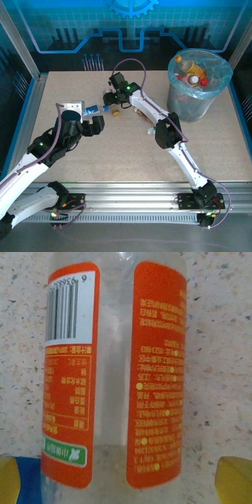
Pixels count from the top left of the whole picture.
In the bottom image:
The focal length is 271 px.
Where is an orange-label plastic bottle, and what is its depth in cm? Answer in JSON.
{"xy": [113, 376], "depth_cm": 8.7}
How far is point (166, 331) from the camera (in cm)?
9.2
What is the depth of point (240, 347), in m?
0.138
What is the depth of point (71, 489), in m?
0.091
